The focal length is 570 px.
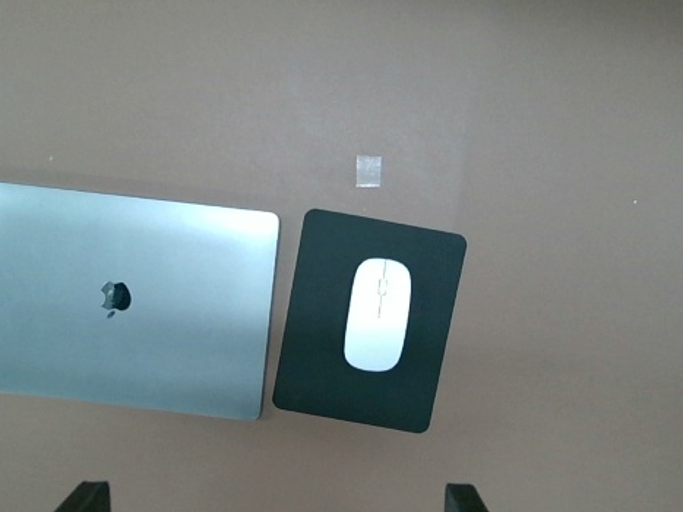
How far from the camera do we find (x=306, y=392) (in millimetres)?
570

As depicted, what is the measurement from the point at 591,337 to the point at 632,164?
0.174 m

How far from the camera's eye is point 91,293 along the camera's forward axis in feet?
1.794

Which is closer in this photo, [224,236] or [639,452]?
[224,236]

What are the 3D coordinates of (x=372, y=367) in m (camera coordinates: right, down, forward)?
(0.030, 0.113, 0.570)

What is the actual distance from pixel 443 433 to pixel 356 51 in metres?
0.389

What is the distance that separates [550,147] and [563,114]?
33 mm

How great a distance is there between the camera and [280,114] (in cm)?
55.2

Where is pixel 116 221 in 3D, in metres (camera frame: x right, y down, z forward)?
(-0.220, -0.033, 0.543)

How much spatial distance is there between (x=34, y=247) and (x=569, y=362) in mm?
546

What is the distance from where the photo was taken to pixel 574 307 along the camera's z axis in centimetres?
57.5

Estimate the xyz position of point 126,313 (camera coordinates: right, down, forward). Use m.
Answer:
(-0.213, 0.057, 0.549)

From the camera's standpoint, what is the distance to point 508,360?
22.67 inches

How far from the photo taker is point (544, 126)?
56.2cm

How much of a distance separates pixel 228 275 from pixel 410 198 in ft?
0.633

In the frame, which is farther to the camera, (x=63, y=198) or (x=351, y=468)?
(x=351, y=468)

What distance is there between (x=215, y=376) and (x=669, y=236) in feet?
1.544

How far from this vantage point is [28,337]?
549 millimetres

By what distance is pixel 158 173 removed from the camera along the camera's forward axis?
0.552 meters

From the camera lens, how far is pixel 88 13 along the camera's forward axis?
54.0cm
